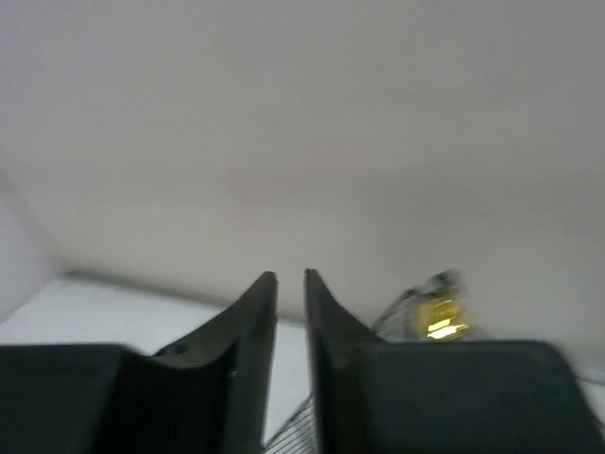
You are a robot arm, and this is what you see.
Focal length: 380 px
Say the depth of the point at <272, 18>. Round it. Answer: ~0.39 meters
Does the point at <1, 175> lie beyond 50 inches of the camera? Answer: no
